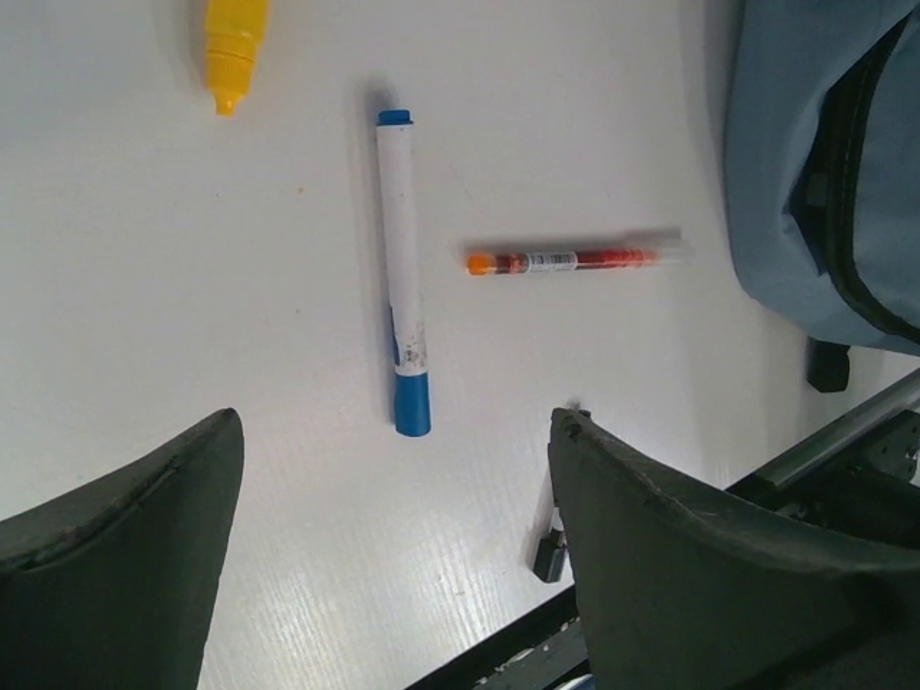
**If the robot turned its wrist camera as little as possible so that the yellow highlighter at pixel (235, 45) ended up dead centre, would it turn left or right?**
Left.

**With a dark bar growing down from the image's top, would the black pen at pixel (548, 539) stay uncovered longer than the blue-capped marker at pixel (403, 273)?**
Yes.

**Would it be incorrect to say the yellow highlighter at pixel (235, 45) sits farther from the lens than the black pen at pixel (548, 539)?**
Yes.

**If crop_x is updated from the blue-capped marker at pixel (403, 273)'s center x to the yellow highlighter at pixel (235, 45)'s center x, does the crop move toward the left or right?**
Left.

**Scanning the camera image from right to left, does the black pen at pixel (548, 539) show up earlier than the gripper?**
Yes.

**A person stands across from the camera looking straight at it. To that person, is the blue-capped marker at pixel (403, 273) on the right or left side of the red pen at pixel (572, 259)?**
Right.

